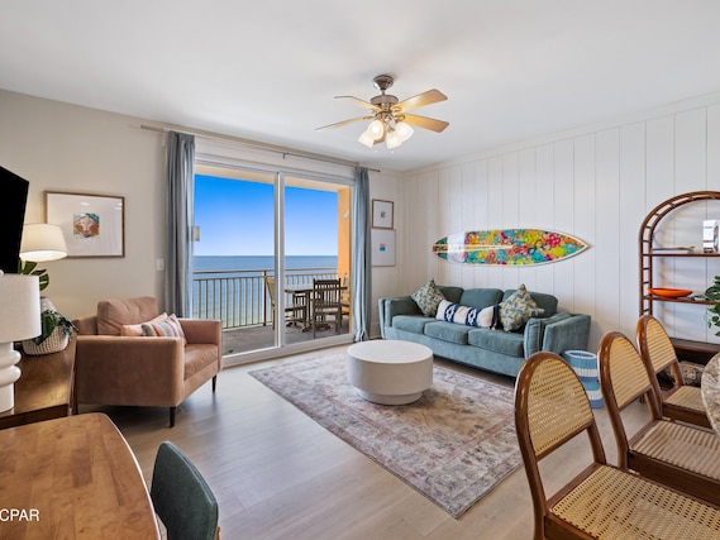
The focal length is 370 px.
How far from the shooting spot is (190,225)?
153 inches

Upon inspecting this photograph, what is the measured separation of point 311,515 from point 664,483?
1.49m

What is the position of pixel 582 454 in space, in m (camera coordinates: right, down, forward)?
(1.43, 1.19, 2.38)

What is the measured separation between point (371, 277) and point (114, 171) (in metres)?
3.46

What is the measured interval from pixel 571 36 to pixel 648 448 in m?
2.37

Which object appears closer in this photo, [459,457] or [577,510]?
[577,510]

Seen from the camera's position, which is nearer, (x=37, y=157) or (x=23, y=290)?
(x=23, y=290)

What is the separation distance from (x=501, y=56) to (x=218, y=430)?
132 inches

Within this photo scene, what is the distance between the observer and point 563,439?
45.2 inches

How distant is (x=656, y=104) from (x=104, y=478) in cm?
463

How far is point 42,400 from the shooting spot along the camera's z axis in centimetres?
150

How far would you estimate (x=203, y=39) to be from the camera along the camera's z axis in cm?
236

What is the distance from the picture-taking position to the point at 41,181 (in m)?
3.14

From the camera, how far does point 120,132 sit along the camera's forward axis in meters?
3.53

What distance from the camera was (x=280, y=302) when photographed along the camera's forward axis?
4.64m

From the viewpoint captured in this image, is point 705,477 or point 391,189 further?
point 391,189

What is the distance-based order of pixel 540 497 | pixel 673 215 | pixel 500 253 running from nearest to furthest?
pixel 540 497
pixel 673 215
pixel 500 253

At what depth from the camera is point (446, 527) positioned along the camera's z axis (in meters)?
1.76

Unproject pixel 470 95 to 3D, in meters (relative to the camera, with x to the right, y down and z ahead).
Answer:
(0.95, -1.51, 3.19)

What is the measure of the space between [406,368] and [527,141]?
3.16 metres

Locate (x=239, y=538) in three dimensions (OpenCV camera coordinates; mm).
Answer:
(-556, 1239, 1680)

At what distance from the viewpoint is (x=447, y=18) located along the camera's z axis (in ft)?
7.08

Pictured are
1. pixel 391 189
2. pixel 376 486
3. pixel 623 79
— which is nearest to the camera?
pixel 376 486
